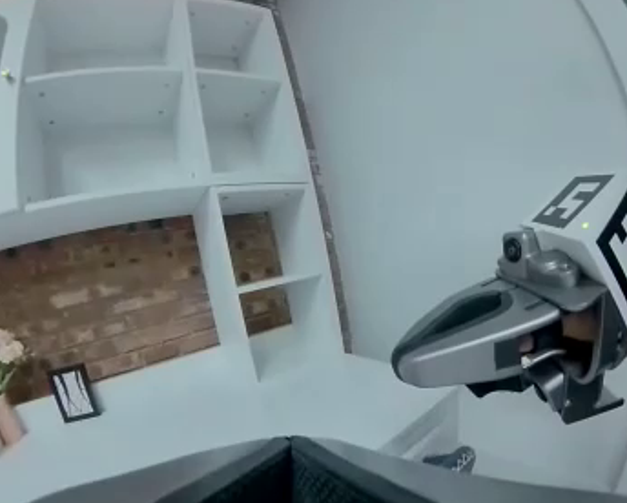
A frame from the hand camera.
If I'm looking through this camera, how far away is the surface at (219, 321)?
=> 74.0 centimeters
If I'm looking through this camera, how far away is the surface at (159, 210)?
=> 68.0 centimeters
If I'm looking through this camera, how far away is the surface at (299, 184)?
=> 78.7 centimeters
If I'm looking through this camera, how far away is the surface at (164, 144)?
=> 79.9 centimeters
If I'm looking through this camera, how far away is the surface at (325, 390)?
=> 55.6 centimeters
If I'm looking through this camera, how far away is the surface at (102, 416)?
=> 52.0 centimeters
